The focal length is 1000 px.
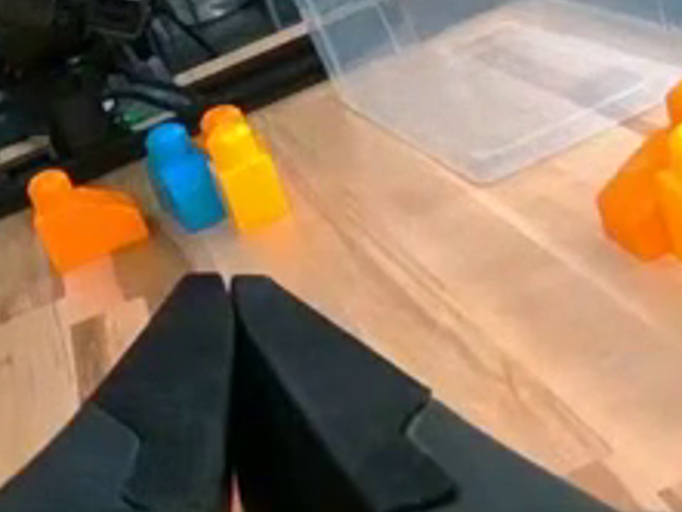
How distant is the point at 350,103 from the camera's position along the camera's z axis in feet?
2.255

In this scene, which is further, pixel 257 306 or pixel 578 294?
pixel 578 294

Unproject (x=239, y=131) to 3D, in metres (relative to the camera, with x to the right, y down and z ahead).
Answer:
(-0.059, -0.072, 0.571)

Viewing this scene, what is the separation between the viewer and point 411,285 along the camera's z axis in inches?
19.04

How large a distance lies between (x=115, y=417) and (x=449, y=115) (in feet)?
1.551

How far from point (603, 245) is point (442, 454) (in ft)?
1.344

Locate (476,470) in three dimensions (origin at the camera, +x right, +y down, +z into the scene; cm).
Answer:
(0.8, 1.3, 6.9)

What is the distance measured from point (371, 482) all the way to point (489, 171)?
1.604 feet

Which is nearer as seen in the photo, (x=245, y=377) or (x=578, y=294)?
(x=245, y=377)

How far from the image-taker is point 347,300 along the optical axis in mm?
486

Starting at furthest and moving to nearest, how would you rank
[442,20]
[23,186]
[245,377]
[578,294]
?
[23,186] → [442,20] → [578,294] → [245,377]

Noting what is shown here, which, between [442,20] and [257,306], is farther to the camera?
[442,20]

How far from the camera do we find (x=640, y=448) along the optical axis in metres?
0.356

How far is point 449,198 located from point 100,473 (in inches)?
19.22

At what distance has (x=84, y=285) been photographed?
0.586m

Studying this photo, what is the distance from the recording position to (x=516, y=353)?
416 millimetres

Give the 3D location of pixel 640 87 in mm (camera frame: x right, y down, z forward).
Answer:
(156, -92, 568)

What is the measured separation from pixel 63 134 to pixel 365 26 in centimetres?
27.9

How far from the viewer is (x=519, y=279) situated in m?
0.460

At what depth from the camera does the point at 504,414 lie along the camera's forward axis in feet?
1.274

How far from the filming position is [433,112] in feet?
1.798

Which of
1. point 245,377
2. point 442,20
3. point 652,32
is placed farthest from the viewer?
point 652,32

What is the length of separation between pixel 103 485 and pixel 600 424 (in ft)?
1.072
